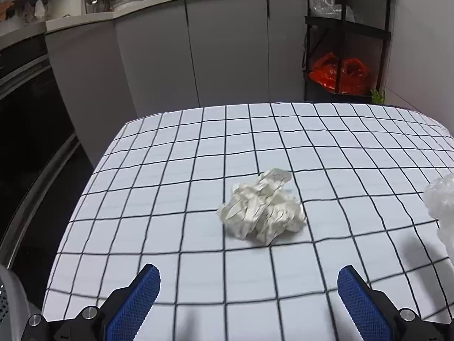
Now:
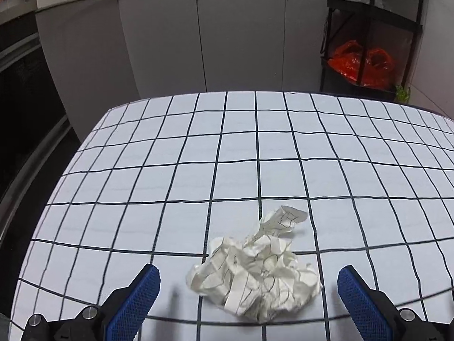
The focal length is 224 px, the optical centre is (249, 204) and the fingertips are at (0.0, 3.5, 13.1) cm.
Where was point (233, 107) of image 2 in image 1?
[232, 117]
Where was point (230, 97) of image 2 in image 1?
[229, 109]
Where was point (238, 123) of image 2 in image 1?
[238, 129]
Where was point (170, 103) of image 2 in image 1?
[181, 115]
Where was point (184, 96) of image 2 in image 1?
[192, 109]
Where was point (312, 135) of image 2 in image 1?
[294, 133]
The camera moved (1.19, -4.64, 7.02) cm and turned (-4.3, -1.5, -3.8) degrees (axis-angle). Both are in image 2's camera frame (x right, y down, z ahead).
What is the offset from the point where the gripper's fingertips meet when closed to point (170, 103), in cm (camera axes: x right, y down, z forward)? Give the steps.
Match in image 1: (181, 115)
Lens distortion: too large to triangulate
Depth ≈ 27.6 cm
Right of the camera ≈ -11.0 cm
Down from the camera ≈ -14.0 cm
From the fingertips = (right, down, depth) - fingertips = (-11.0, -14.0, 27.6) - (0.0, 3.5, 13.1) = (-11.0, -17.5, 14.5) cm
Between the fingers? no
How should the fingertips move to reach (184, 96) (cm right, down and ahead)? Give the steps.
Match in image 1: (192, 109)
Lens distortion: too large to triangulate
Depth ≈ 28.4 cm
Right of the camera ≈ -9.3 cm
Down from the camera ≈ -15.4 cm
From the fingertips = (right, down, depth) - fingertips = (-9.3, -15.4, 28.4) - (0.0, 3.5, 13.1) = (-9.3, -18.9, 15.3) cm
Between the fingers? no
